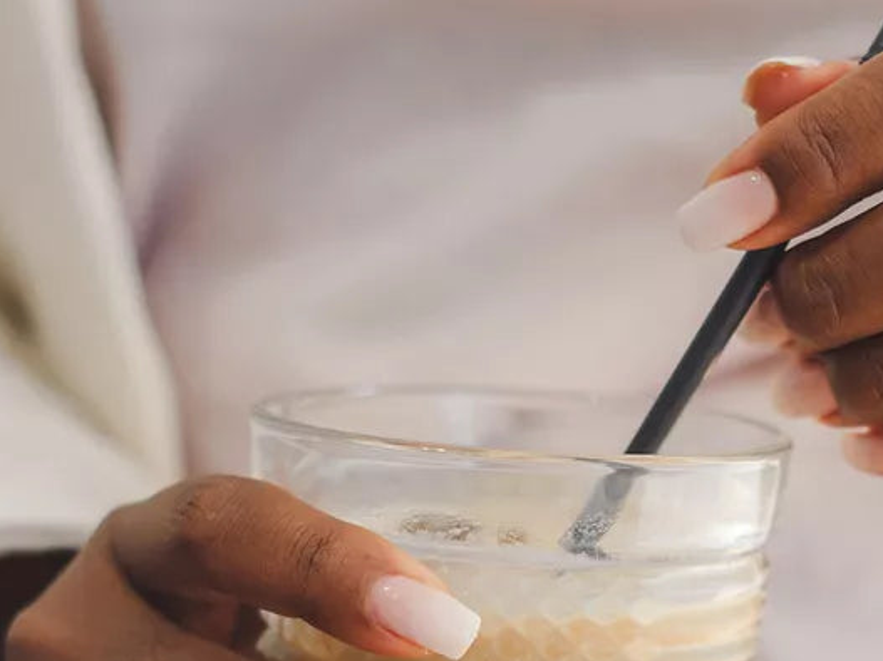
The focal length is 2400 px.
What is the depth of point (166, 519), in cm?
37.2
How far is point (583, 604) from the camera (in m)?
0.355
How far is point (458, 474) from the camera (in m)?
0.347
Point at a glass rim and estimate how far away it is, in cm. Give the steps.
Pixel: (337, 435)
Edges: (252, 410), (790, 445)
Span in the image = sqrt((790 - 252)^2 + (445 - 410)^2) = 539 px
Actual span: about 8.4 cm
Distance from the camera = focal length * actual span / span in the image = 2400 * 8.4 / 539 = 37.4 cm
